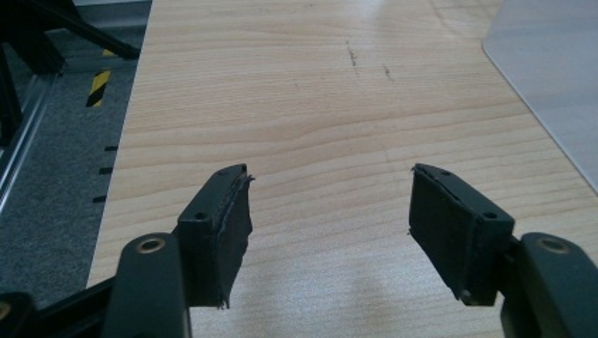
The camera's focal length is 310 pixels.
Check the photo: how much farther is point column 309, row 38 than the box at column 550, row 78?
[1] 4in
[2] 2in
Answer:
2
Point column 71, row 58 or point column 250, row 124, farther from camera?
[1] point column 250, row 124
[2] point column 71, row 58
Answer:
2
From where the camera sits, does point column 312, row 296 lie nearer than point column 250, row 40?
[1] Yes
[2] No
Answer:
1
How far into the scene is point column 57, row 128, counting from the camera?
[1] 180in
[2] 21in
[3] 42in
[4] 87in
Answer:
3
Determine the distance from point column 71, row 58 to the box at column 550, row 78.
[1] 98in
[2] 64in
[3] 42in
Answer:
2
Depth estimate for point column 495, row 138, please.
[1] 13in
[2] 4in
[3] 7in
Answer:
3
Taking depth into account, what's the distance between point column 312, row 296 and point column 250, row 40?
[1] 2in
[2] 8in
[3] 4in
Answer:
2
